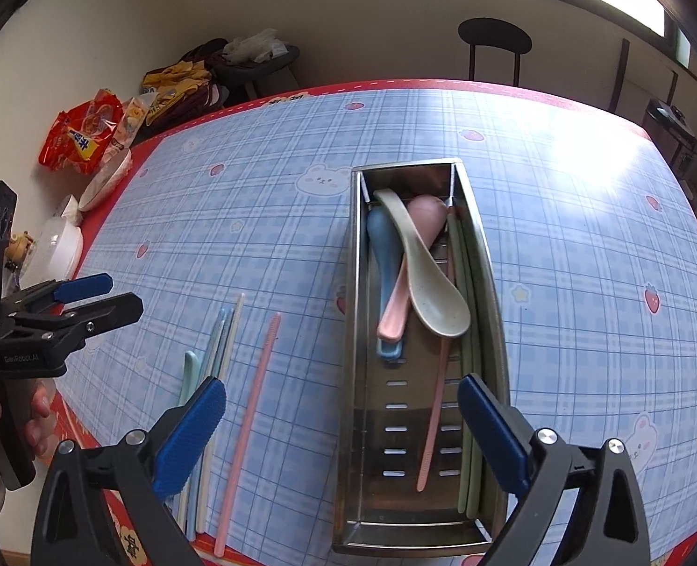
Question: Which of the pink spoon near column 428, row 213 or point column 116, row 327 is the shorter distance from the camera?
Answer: Point column 116, row 327

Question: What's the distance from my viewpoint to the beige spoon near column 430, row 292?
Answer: 7.7 in

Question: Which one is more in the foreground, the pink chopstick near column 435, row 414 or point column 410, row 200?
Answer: The pink chopstick near column 435, row 414

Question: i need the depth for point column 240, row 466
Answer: 7.1 in

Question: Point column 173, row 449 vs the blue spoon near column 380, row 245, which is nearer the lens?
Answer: Point column 173, row 449

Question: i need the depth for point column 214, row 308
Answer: 10.1 in

